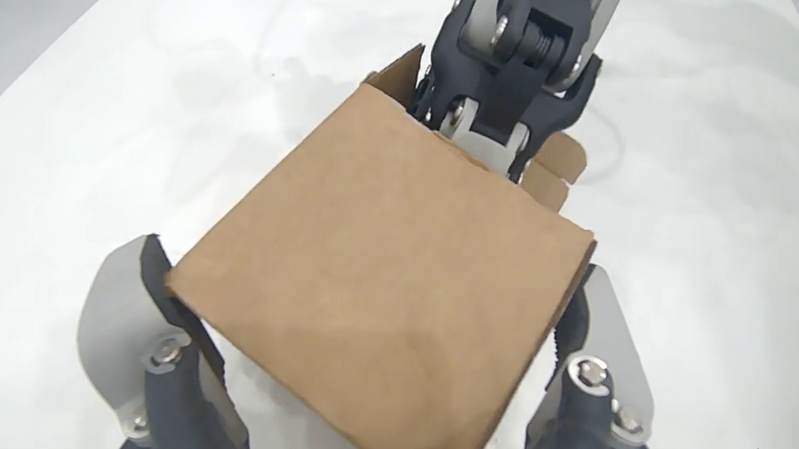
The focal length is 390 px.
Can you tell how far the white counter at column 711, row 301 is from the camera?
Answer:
approximately 7.8 inches
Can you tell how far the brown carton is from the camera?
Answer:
approximately 3.9 inches
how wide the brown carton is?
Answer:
approximately 3.3 inches
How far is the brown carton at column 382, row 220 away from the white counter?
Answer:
approximately 8.1 inches
